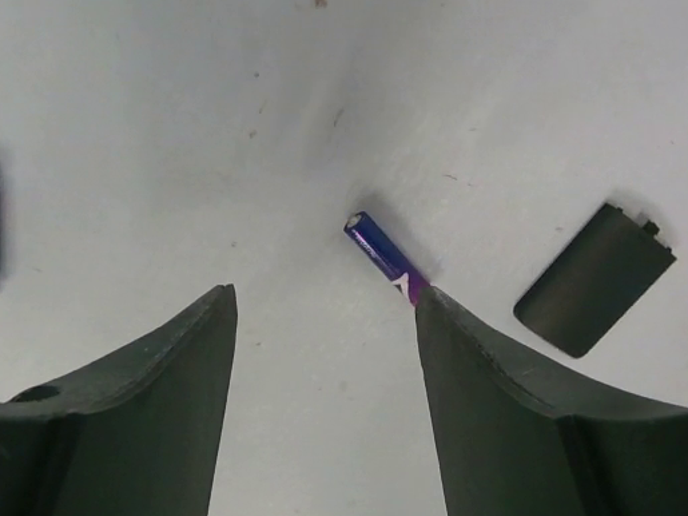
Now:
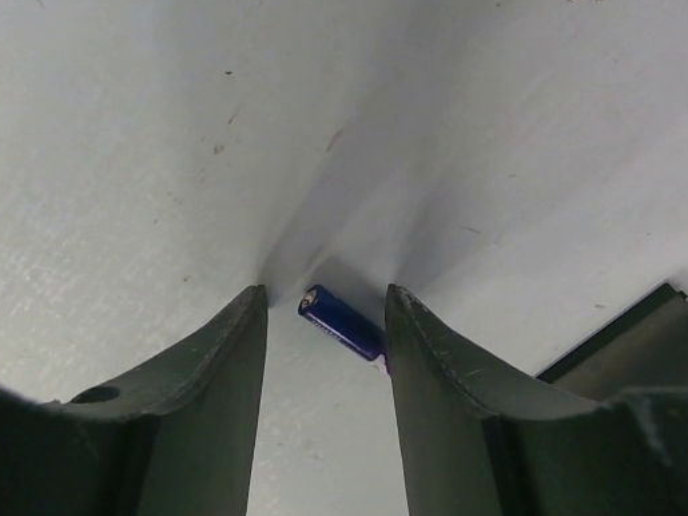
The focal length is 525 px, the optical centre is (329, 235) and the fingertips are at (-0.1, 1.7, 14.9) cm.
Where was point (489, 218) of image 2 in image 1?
[462, 165]
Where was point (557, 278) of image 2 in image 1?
[522, 209]
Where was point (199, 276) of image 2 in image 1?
[244, 240]
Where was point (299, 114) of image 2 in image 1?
[311, 100]
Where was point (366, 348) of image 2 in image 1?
[393, 266]
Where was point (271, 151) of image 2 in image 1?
[293, 131]
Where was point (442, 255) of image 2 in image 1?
[432, 199]
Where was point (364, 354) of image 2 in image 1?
[389, 273]
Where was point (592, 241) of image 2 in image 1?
[543, 175]
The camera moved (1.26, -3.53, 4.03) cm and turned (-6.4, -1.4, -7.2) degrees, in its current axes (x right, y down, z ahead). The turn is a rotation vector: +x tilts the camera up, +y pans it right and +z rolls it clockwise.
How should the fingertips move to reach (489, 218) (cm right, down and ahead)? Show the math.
Match in image 1: (462, 165)
Lens distortion: small
Without the rotation = (462, 165) rotated by (6.4, 1.4, 7.2) degrees = (490, 122)
Disparity in y = 122 - 218 = -96 px
Pixels from centre = 122 - 235 = -113 px
Depth = (focal length * move down - pixels from centre * move ahead) / disparity = (525 * (-3.53) - (-113) * 4.03) / (-96) = (-1853.25 - (-455.39)) / (-96) = -1397.86 / (-96) = 14.6 cm
Right of the camera = (x - centre x) * depth / focal length = (489 - 329) * 14.6 / 525 = 4.4 cm
Down from the camera = (y - centre y) * depth / focal length = (218 - 235) * 14.6 / 525 = -0.5 cm
Offset = (right, down, depth) - fingertips = (4.4, -0.5, 14.6) - (-0.1, 1.7, 14.9) = (4.5, -2.2, -0.3) cm
Between the fingers? maybe
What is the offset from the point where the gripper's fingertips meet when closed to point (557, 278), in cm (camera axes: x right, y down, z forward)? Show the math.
Match in image 1: (522, 209)
Lens distortion: small
Without the rotation = (522, 209) rotated by (6.4, 1.4, 7.2) degrees = (544, 175)
Disparity in y = 175 - 278 = -103 px
Pixels from centre = 175 - 235 = -60 px
Depth = (focal length * move down - pixels from centre * move ahead) / disparity = (525 * (-3.53) - (-60) * 4.03) / (-103) = (-1853.25 - (-241.8)) / (-103) = -1611.45 / (-103) = 15.6 cm
Right of the camera = (x - centre x) * depth / focal length = (557 - 329) * 15.6 / 525 = 6.8 cm
Down from the camera = (y - centre y) * depth / focal length = (278 - 235) * 15.6 / 525 = 1.3 cm
Offset = (right, down, depth) - fingertips = (6.8, 1.3, 15.6) - (-0.1, 1.7, 14.9) = (6.9, -0.4, 0.7) cm
Between the fingers? no
